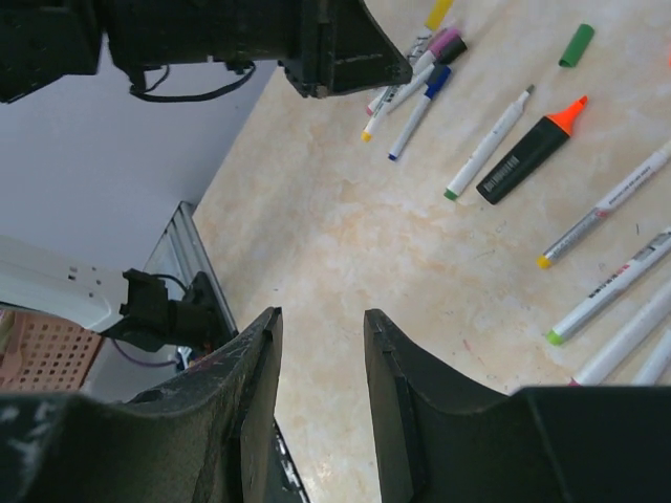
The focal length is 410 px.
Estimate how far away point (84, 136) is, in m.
0.665
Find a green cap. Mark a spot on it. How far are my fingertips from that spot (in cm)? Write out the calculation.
Where the fingertips would meet: pixel (325, 310), depth ~ 14.9 cm
Green cap: pixel (583, 36), depth ~ 31.3 cm
Ahead = object depth - fingertip depth = 31.3 - 14.9 = 16.4 cm
Right of the fingertips ~ 19.5 cm
Down from the fingertips ~ -18.9 cm
Straight-line distance = sqrt(ahead**2 + right**2 + down**2) = sqrt(16.4**2 + 19.5**2 + (-18.9)**2) = 31.7 cm
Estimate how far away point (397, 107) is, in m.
0.447
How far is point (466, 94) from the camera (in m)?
0.386
